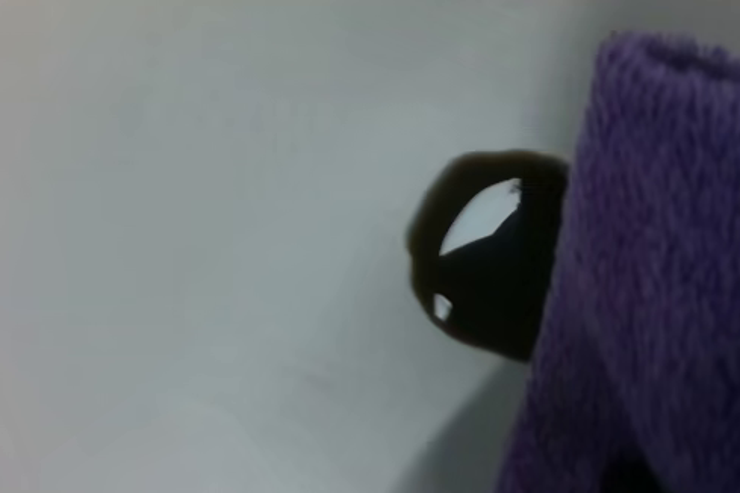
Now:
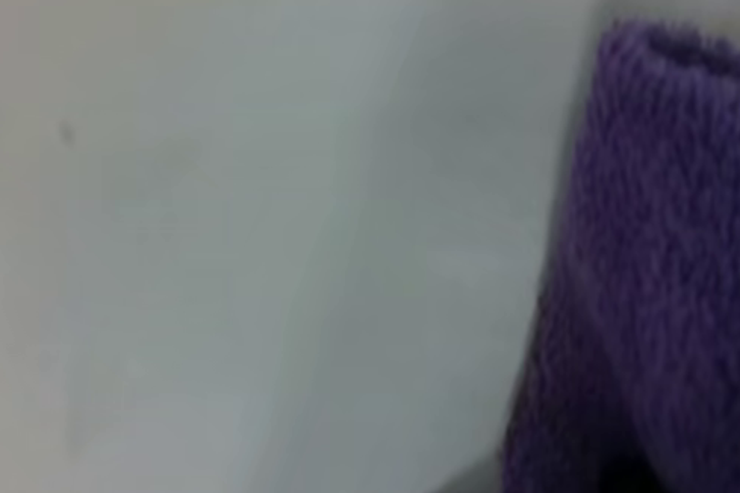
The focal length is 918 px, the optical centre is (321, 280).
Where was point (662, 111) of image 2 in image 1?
moved
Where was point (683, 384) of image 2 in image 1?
moved
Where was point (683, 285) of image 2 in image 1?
moved
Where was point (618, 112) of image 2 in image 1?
moved
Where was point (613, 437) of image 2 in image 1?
moved
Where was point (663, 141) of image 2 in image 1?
moved
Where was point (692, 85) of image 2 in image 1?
moved
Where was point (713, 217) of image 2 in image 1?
moved
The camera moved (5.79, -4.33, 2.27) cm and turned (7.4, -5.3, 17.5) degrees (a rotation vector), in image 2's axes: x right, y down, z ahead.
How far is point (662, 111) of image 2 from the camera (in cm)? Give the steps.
Match in image 1: it moved, so can't triangulate
Depth ≈ 10.8 cm
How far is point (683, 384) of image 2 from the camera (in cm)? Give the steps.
Match in image 1: it moved, so can't triangulate
Depth ≈ 10.9 cm
